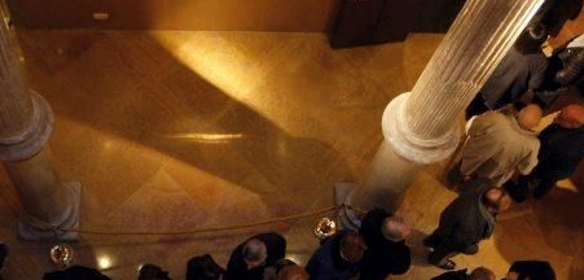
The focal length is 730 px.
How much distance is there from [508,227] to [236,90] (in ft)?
10.0

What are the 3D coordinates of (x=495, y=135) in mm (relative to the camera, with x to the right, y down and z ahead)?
(1718, -38, 6275)

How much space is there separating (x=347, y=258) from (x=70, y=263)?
8.33 ft

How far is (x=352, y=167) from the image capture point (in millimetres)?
7309

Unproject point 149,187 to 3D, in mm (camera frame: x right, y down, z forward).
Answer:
(-1370, 455, 6909)

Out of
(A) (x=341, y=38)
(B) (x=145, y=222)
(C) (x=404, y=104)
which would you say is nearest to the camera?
(C) (x=404, y=104)

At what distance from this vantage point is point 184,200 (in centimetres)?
688

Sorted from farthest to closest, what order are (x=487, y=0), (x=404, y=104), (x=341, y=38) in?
(x=341, y=38), (x=404, y=104), (x=487, y=0)

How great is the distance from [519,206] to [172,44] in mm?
3955

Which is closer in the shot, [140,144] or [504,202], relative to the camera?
[504,202]

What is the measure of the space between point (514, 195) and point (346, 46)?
236 cm

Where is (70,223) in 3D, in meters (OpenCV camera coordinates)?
(-2.01, 0.76, 6.47)

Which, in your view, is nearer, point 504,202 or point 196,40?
point 504,202

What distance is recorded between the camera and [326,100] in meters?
7.70

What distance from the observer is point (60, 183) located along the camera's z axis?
637 cm

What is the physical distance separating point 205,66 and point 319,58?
4.11 ft

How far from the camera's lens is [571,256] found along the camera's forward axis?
7.18 metres

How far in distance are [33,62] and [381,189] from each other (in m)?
3.83

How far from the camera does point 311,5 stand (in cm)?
773

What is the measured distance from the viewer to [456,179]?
719cm

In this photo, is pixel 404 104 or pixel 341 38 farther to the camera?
pixel 341 38

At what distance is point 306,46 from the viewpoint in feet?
26.4

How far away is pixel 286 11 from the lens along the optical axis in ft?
25.5
